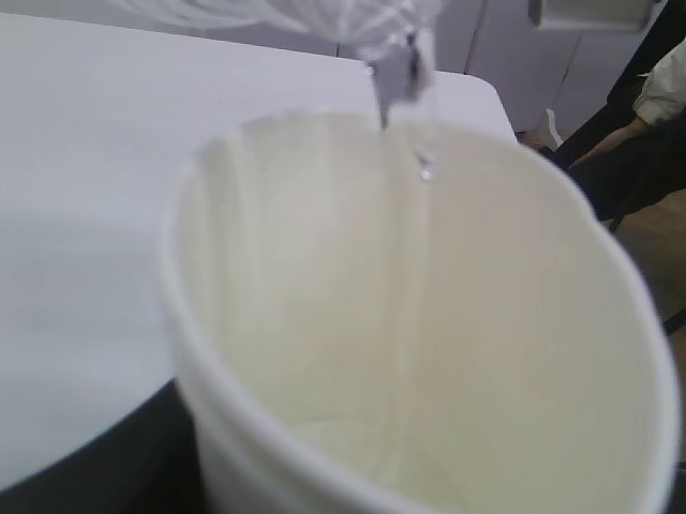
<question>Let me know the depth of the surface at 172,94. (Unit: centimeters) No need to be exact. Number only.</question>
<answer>42</answer>
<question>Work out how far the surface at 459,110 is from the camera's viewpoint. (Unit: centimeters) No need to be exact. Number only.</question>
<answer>46</answer>
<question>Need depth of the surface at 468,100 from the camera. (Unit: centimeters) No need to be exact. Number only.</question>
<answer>47</answer>
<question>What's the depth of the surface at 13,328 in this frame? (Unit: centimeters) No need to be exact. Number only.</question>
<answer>23</answer>
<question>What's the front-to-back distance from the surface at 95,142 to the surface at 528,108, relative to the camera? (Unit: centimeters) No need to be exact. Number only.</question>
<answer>98</answer>
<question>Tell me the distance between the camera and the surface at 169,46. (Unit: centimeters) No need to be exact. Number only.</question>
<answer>49</answer>
